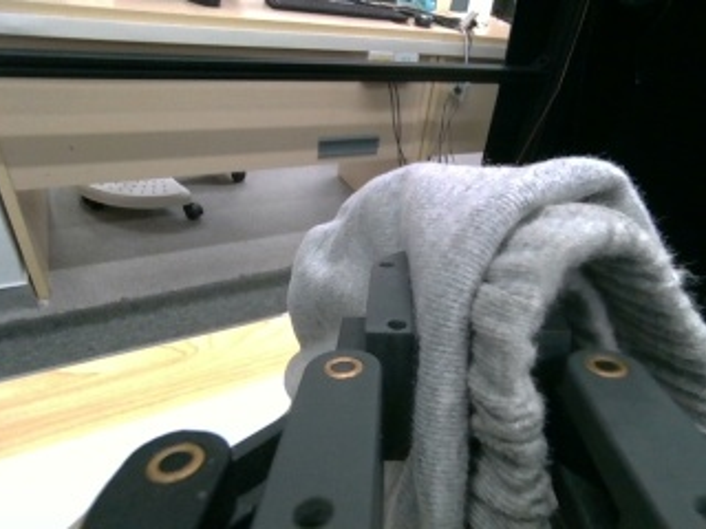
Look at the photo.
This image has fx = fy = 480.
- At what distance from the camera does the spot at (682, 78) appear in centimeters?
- Approximately 113.7 centimeters
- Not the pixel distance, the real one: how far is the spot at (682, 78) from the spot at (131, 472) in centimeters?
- Approximately 147.0 centimeters
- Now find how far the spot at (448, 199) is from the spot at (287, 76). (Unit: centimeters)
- Approximately 101.4 centimeters
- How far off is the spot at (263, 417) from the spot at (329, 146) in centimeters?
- Approximately 123.6 centimeters
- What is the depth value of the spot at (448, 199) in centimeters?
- Approximately 9.1 centimeters
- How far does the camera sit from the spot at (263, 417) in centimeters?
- Approximately 38.4 centimeters
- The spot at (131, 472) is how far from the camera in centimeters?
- Approximately 5.9 centimeters
